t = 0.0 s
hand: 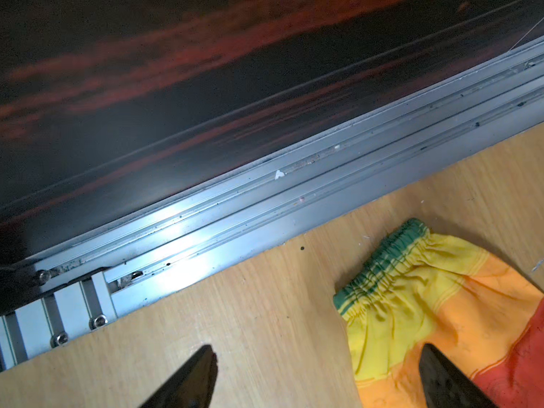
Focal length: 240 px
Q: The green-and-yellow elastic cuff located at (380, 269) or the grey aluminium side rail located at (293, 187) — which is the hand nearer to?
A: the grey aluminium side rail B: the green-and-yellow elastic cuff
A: B
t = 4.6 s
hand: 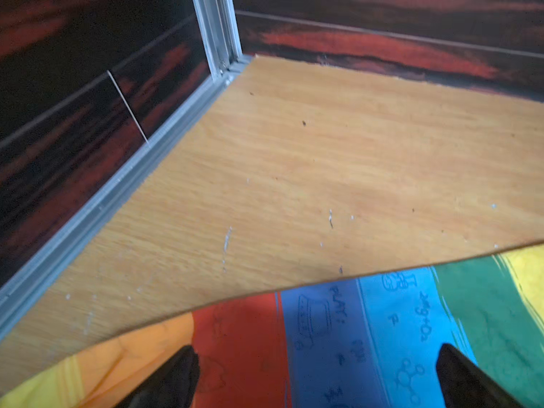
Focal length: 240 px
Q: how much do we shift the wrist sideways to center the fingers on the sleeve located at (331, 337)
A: 1.5 cm to the right.
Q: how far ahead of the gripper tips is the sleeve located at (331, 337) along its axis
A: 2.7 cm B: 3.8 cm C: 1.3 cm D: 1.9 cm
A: B
